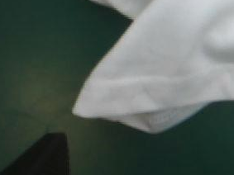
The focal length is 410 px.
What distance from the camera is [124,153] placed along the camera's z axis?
253mm

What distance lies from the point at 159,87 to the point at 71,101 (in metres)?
0.065

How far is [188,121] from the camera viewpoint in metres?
0.241

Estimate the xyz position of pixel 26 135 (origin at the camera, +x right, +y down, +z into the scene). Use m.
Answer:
(-0.055, 0.029, 0.261)

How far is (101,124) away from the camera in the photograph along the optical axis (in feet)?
0.826

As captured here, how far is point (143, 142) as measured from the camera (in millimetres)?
250

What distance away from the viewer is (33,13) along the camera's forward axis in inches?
9.54

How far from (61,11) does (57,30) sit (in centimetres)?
1.2

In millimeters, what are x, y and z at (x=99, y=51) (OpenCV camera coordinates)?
(-10, -21, 242)

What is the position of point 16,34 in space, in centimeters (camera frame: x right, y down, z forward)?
(-5.8, -3.2, 24.7)

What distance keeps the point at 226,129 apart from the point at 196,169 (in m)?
0.031

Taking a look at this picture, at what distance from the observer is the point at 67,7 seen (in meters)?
0.238

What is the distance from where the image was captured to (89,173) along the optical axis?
260 millimetres

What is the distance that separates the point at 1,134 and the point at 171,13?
13.3 cm

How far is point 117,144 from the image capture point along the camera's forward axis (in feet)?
0.829

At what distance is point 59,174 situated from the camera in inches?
4.41

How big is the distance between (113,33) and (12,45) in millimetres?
60

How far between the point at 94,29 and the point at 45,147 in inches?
5.52
